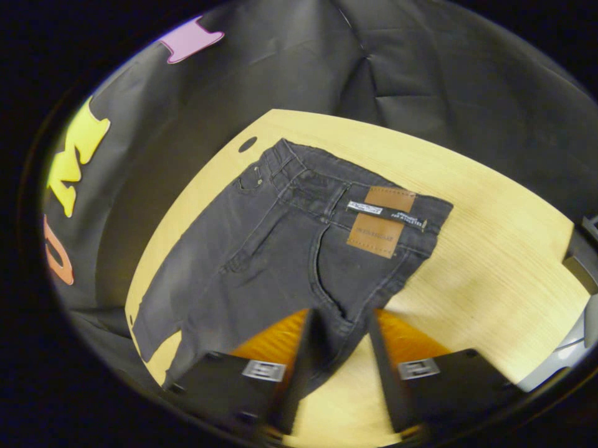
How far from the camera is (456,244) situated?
120mm

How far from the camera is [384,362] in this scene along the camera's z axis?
0.07 metres

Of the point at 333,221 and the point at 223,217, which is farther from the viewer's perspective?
the point at 223,217

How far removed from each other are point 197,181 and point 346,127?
428 mm

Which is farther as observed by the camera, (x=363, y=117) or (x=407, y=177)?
(x=363, y=117)

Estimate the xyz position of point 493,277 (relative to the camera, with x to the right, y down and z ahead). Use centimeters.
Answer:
(14.3, 4.7, 9.0)

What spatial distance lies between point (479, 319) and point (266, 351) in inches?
5.75

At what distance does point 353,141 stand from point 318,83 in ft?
1.45

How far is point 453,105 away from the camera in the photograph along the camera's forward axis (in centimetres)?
41.6

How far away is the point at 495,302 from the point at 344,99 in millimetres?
720

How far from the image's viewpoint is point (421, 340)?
0.07 meters

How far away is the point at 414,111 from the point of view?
560mm

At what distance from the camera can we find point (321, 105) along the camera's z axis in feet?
1.77

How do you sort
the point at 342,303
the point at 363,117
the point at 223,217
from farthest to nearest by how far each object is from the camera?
1. the point at 363,117
2. the point at 223,217
3. the point at 342,303

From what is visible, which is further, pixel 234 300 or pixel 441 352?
pixel 234 300

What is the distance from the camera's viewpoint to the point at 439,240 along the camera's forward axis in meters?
0.13

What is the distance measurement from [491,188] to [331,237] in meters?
0.17

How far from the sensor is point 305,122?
354mm

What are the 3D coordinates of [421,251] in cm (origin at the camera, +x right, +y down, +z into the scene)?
(9.1, 2.4, 12.7)

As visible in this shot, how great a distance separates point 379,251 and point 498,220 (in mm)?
115

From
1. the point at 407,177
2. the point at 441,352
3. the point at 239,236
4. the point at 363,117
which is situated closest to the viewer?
the point at 441,352

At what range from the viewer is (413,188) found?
6.47 inches

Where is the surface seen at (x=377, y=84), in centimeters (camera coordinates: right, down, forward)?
(25.3, -60.0, 52.6)
